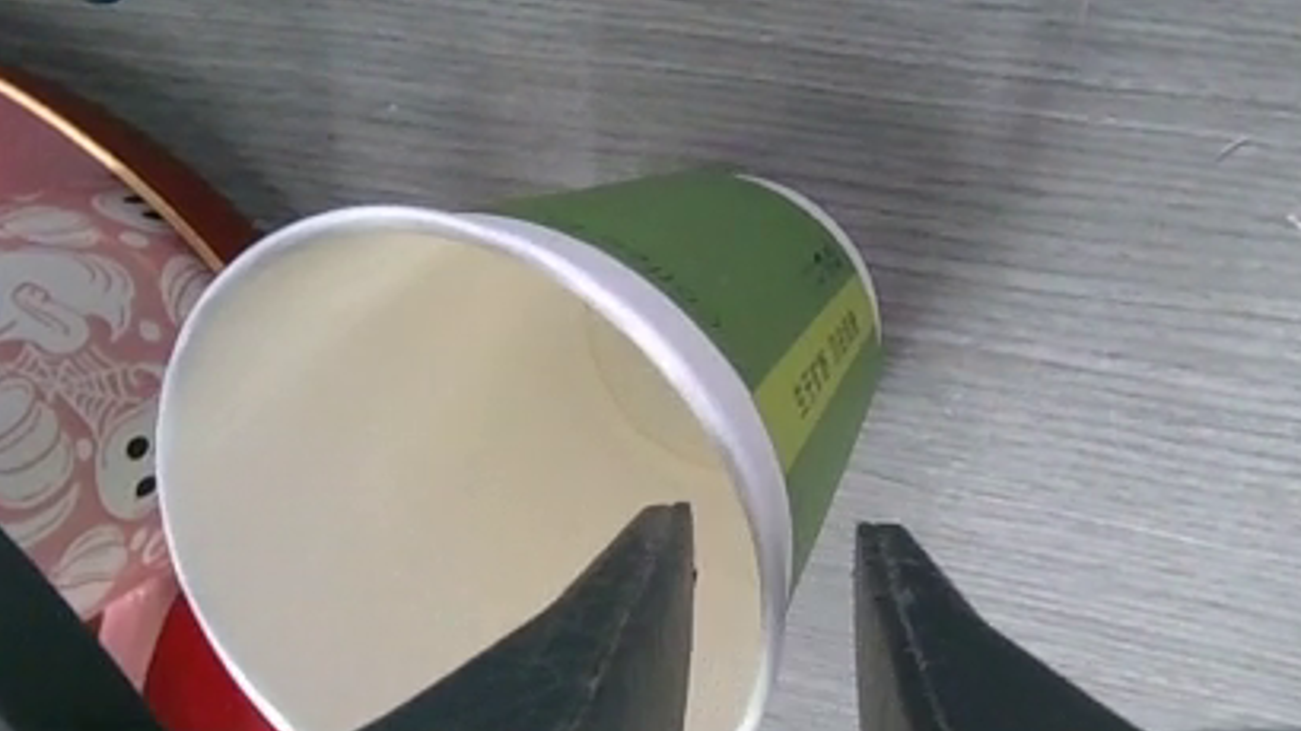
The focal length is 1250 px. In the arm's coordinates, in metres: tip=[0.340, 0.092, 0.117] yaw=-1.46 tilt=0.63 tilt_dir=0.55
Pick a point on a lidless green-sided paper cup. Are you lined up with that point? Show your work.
Lidless green-sided paper cup: pixel (723, 284)
Spot straight below the gripper: (767, 545)
Gap right in the picture ≈ -0.014 m
Gap up in the picture ≈ 0.026 m
Picture right, in the arm's axes = (cos(yaw), sin(yaw)) = (cos(-1.46), sin(-1.46)) = (0.111, -0.994)
Picture up, in the arm's axes = (-sin(yaw), cos(yaw)) = (0.994, 0.111)
Move = gap right × picture right + gap up × picture up = -0.014 × (0.111, -0.994) + 0.026 × (0.994, 0.111) = (0.024, 0.017) m
Goal = tip + move = (0.340, 0.092) + (0.024, 0.017) = (0.364, 0.109) m
Length of the move = √(0.024² + 0.017²) = 0.029 m
Lined up (within 0.02 m)? 0.029 ≥ 0.02, so no
